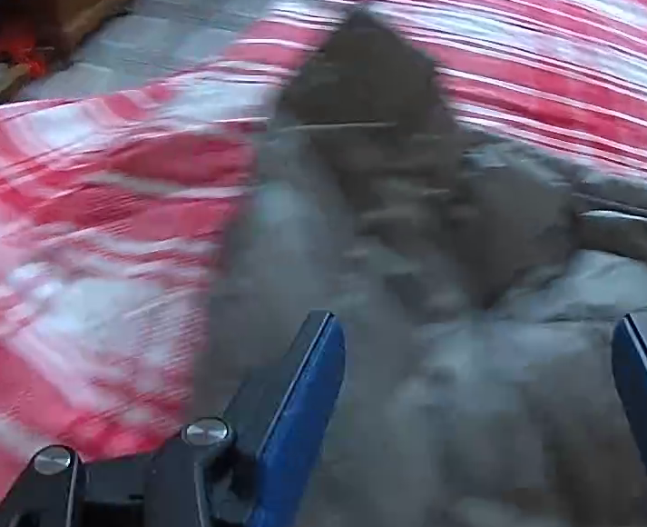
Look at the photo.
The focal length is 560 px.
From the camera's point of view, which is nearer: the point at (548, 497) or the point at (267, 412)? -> The point at (267, 412)
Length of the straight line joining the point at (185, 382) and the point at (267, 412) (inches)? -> Approx. 5.3 inches
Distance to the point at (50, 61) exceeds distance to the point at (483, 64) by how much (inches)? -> Approx. 37.2 inches
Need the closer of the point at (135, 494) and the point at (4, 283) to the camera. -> The point at (135, 494)
